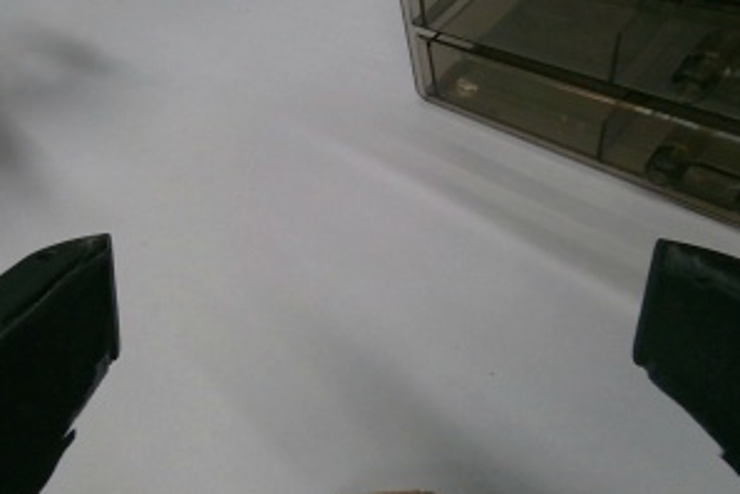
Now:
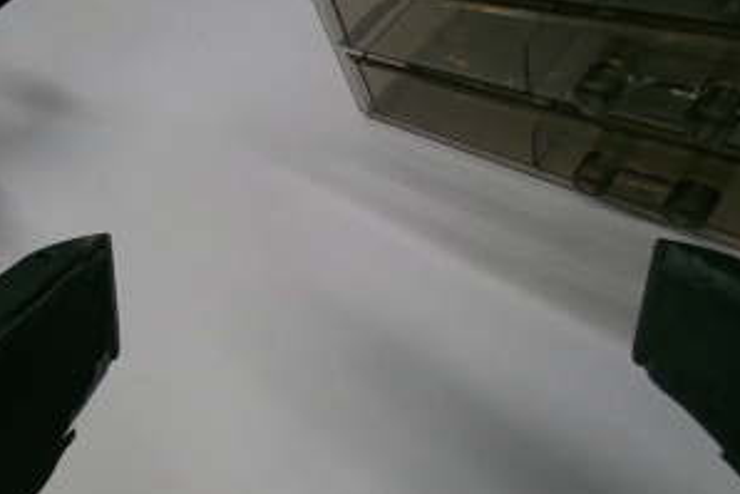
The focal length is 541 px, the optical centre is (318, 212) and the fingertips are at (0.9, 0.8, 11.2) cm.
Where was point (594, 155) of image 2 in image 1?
[666, 147]
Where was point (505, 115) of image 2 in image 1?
[575, 104]
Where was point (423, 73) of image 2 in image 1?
[494, 56]
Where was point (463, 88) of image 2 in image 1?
[535, 73]
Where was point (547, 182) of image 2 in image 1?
[608, 174]
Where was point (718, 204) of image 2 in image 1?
out of view
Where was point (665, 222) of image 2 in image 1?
[729, 216]
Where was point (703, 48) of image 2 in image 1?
out of view
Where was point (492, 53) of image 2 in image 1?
[580, 39]
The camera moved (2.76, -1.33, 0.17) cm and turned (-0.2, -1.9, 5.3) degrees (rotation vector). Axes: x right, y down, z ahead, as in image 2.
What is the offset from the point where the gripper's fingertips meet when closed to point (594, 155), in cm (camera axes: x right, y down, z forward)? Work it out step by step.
Same point in image 1: (666, 147)
Lens distortion: small
With the camera's turn undone = (666, 147) rotated by (0.2, 1.9, -5.3) degrees = (684, 110)
Disparity in x = 684 - 594 = 90 px
Pixels from centre = 684 - 318 = 366 px
Depth = (focal length · move right - pixels from centre · move ahead) / disparity = (541 · 2.76 - 366 · 0.17) / 90 = (1493.16 - 62.22) / 90 = 1430.94 / 90 = 15.9 cm
Right of the camera = (x - centre x) · depth / focal length = (594 - 318) · 15.9 / 541 = 8.1 cm
Down from the camera = (y - centre y) · depth / focal length = (155 - 212) · 15.9 / 541 = -1.7 cm
Offset = (right, down, depth) - fingertips = (8.1, -1.7, 15.9) - (0.9, 0.8, 11.2) = (7.2, -2.5, 4.7) cm
Is that point where the fingertips would close? no
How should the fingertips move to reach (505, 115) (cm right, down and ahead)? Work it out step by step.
Same point in image 1: (575, 104)
Lens distortion: small
With the camera's turn undone = (575, 104) rotated by (0.2, 1.9, -5.3) degrees = (586, 76)
Disparity in x = 586 - 505 = 81 px
Pixels from centre = 586 - 318 = 268 px
Depth = (focal length · move right - pixels from centre · move ahead) / disparity = (541 · 2.76 - 268 · 0.17) / 81 = (1493.16 - 45.56) / 81 = 1447.6 / 81 = 17.9 cm
Right of the camera = (x - centre x) · depth / focal length = (505 - 318) · 17.9 / 541 = 6.2 cm
Down from the camera = (y - centre y) · depth / focal length = (115 - 212) · 17.9 / 541 = -3.2 cm
Offset = (right, down, depth) - fingertips = (6.2, -3.2, 17.9) - (0.9, 0.8, 11.2) = (5.3, -4.0, 6.7) cm
Is that point where the fingertips would close? no
